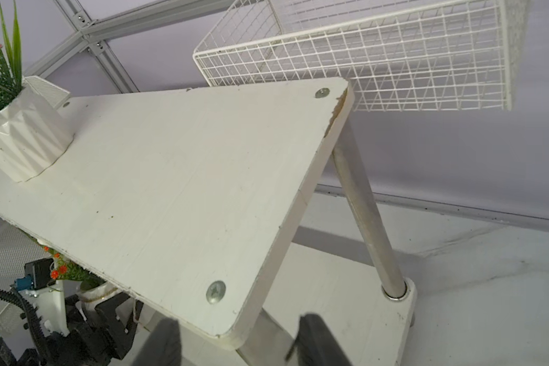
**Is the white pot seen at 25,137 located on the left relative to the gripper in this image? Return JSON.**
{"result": true}

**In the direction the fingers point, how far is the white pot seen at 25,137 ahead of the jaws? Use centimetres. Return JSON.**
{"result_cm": 29.9}

